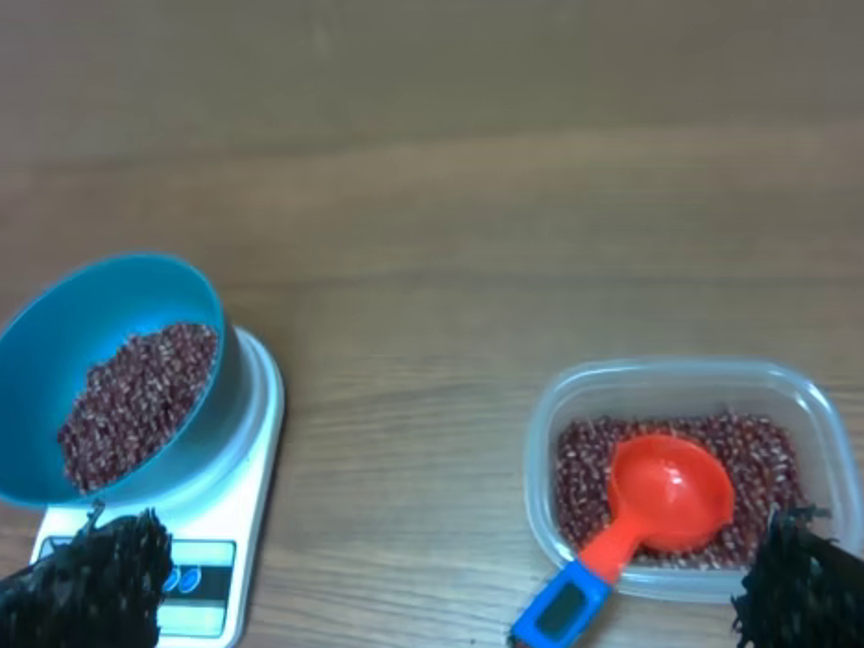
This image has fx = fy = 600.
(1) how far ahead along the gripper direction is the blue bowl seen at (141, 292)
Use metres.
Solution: 0.318 metres
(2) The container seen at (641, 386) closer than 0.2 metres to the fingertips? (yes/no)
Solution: no
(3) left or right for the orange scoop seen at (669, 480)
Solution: right
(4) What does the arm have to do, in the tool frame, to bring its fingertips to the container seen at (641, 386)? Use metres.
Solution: right: 0.098 metres / down: 0.100 metres / forward: 0.225 metres
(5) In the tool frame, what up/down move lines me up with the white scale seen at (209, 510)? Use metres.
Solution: down: 0.196 metres
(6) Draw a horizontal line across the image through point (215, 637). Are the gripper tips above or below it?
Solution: above
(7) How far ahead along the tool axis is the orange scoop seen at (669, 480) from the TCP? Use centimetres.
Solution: 20.3 centimetres
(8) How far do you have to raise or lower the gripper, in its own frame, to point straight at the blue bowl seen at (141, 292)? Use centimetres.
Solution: down: 7.9 centimetres
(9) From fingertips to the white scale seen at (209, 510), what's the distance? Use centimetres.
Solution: 34.6 centimetres
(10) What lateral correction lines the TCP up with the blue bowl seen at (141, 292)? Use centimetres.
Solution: left: 23.0 centimetres
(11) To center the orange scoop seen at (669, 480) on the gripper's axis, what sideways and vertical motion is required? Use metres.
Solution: right: 0.114 metres / down: 0.149 metres
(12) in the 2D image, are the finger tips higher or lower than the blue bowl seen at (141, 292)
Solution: lower
